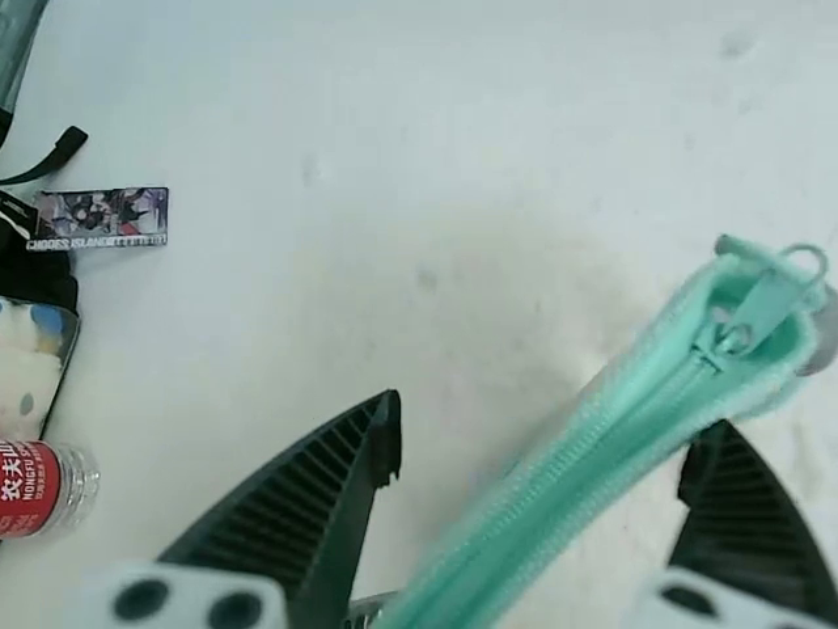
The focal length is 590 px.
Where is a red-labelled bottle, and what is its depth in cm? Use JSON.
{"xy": [47, 481], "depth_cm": 38.9}
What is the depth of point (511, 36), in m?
0.381
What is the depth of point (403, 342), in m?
0.361
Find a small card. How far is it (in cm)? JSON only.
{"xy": [126, 216], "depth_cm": 45.2}
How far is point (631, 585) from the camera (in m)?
0.296
